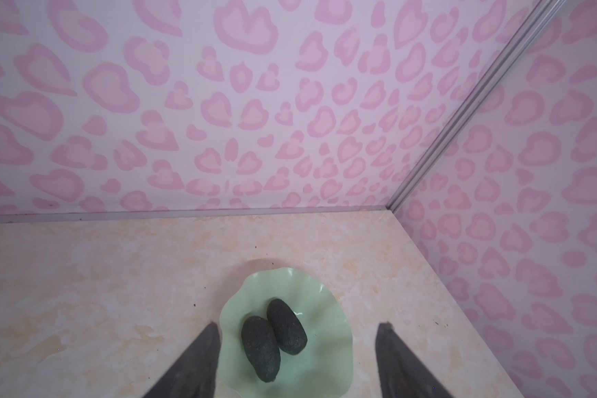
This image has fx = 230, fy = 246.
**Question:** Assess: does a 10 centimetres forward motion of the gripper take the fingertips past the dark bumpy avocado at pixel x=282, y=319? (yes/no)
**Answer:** no

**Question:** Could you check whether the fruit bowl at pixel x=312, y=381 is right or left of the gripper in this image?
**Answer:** right

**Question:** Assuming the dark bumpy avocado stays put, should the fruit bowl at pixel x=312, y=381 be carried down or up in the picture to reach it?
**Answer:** up

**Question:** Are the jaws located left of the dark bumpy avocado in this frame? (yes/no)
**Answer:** no

